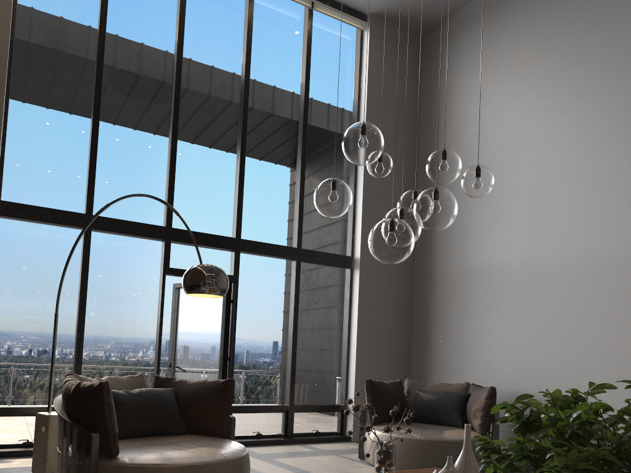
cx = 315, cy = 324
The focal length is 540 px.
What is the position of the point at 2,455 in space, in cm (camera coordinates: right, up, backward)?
(-301, -126, -519)

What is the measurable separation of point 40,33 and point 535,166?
18.3 feet

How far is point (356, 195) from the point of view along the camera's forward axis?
24.7 feet

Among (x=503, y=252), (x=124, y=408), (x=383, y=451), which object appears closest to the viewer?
(x=383, y=451)

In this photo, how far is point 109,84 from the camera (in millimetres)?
6022

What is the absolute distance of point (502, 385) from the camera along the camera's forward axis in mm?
6319

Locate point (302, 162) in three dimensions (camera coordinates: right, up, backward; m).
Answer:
(-0.17, 2.13, -7.13)

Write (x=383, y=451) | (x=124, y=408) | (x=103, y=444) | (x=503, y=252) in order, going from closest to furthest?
1. (x=383, y=451)
2. (x=103, y=444)
3. (x=124, y=408)
4. (x=503, y=252)

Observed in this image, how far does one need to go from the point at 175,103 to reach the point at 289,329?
9.98 ft

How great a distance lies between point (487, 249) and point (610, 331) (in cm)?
188

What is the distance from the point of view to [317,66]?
7.41 metres

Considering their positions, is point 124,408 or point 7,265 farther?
point 7,265

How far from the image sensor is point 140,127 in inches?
243

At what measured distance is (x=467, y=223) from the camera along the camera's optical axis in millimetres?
6984

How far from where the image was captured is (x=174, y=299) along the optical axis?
22.8 feet

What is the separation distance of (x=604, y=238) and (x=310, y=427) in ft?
13.5

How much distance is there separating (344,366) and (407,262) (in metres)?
1.78

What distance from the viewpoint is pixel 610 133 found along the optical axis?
538cm

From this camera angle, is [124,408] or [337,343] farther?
[337,343]

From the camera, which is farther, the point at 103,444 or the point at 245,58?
the point at 245,58

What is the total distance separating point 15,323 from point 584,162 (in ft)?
20.0

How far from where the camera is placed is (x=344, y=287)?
297 inches

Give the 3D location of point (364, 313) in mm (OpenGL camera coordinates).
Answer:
(669, 143, -7366)
